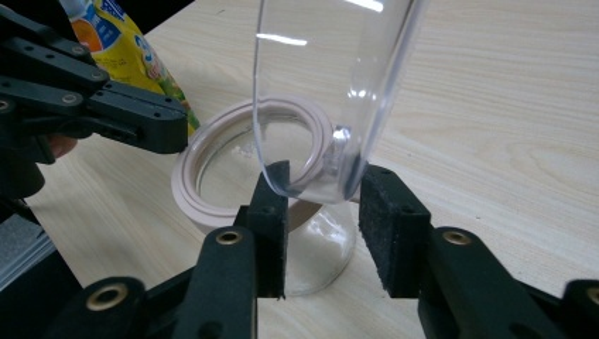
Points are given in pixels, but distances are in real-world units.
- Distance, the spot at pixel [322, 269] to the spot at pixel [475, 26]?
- ~29.5 centimetres
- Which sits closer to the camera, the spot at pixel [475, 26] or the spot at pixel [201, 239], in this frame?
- the spot at pixel [201, 239]
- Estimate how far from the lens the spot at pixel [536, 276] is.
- ~16.5 centimetres
